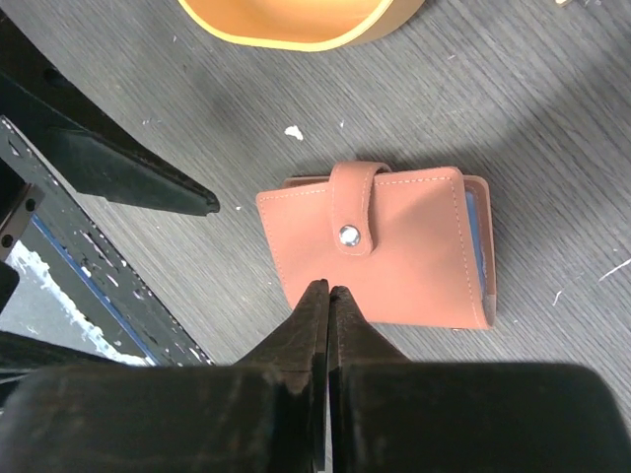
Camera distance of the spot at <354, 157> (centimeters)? 20.1
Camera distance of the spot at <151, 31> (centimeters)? 23.3
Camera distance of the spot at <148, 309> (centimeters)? 34.6
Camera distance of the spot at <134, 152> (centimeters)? 18.3
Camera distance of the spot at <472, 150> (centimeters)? 17.2
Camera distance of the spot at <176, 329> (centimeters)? 33.6
